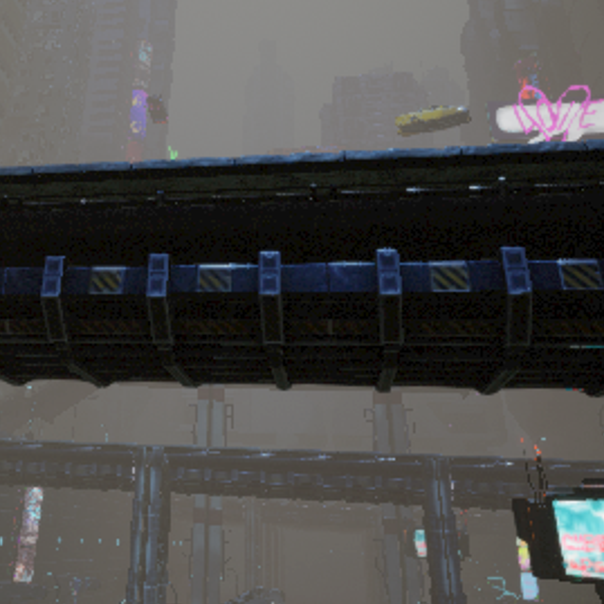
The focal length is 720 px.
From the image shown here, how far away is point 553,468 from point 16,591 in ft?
109

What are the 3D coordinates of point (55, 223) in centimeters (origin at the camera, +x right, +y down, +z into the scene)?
(-312, -97, 869)

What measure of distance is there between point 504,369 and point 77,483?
109 feet

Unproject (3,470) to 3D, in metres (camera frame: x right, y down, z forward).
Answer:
(-15.71, 8.62, 37.94)

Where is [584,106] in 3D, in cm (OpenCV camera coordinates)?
(2976, -2165, 8151)

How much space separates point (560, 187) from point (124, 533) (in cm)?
8058

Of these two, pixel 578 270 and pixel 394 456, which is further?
pixel 394 456

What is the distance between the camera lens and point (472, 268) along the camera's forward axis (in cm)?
866

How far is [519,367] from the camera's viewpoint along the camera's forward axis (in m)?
9.12

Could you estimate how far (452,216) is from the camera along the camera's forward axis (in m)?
8.59

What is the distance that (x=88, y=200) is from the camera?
8832mm

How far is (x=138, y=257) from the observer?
9.02m

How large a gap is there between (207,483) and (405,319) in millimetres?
30466

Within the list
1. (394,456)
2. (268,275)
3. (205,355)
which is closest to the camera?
(268,275)

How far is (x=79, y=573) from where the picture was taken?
66.3 meters

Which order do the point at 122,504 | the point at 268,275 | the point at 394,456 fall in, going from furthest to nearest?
the point at 122,504
the point at 394,456
the point at 268,275

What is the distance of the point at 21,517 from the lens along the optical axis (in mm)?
51856

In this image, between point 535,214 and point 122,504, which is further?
point 122,504

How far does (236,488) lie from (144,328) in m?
29.9

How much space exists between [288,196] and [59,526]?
58.9m

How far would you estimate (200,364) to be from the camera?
31.5ft

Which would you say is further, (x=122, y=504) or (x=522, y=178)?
(x=122, y=504)

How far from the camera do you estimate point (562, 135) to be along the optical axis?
8088 cm
